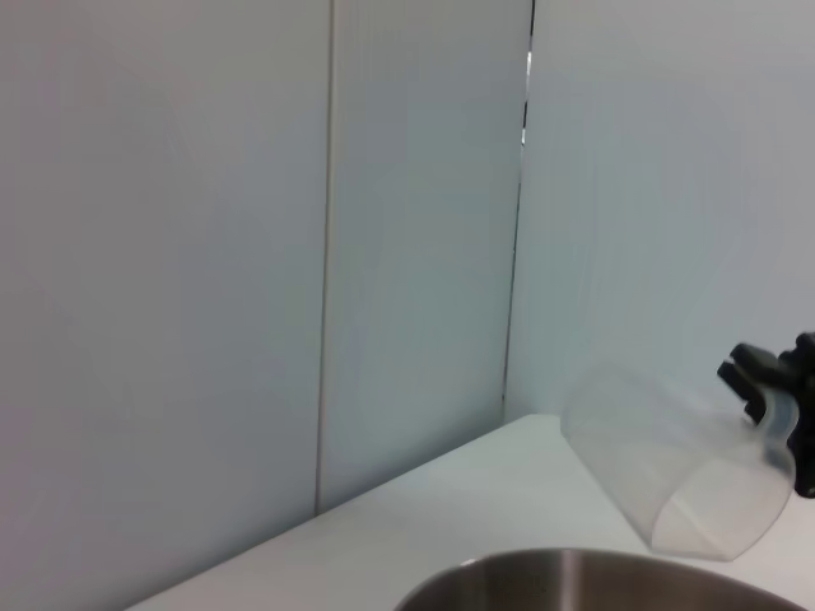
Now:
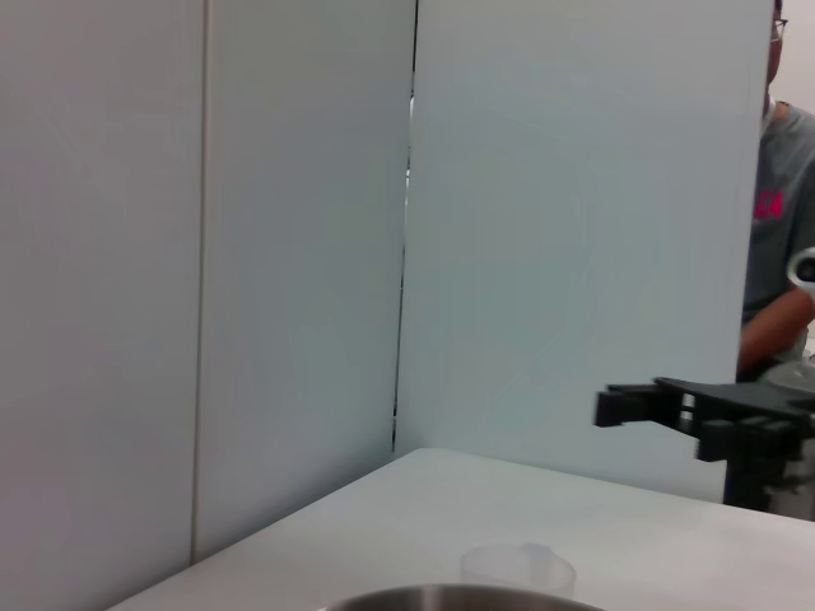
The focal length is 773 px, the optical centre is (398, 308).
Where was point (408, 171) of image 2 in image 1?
[523, 133]
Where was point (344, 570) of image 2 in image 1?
[463, 529]
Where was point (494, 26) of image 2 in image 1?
out of view
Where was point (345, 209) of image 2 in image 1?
[462, 172]
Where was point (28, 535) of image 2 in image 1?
[174, 480]
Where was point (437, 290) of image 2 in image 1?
[551, 256]
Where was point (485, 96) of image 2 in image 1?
[608, 53]
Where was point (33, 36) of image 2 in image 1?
[180, 2]
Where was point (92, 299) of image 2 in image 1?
[230, 259]
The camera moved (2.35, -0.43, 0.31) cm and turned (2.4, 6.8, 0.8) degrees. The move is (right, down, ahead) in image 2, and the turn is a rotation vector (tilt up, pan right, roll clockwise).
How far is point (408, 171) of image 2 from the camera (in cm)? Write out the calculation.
Match in image 1: (523, 133)
Lens distortion: small
With the camera's turn undone = (523, 133) rotated by (-2.4, -6.8, -0.8) degrees = (427, 168)
Disparity in x = 427 - 408 = 19 px
Pixels from centre = 427 - 398 = 29 px
Depth = (focal length * move right - pixels from centre * move ahead) / disparity = (773 * 2.35 - 29 * 0.31) / 19 = (1816.55 - 8.99) / 19 = 1807.56 / 19 = 95.1 cm
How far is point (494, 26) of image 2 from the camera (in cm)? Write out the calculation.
Match in image 1: out of view, so can't triangulate
Depth by eye ~ 90.7 cm
